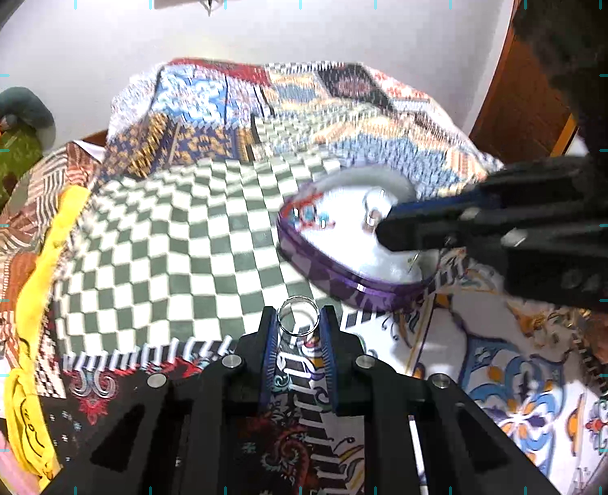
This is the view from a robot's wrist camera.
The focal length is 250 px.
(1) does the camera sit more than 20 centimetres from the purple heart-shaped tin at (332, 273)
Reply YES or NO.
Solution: NO
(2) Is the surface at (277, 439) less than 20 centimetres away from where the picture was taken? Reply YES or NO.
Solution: YES
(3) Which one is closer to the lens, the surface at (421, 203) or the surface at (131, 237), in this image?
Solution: It's the surface at (421, 203).
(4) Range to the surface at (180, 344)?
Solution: It's roughly 11.7 centimetres from the lens.
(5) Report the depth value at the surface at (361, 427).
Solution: 9.7 centimetres, roughly.
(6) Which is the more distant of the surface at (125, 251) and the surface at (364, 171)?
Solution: The surface at (364, 171), I'd say.
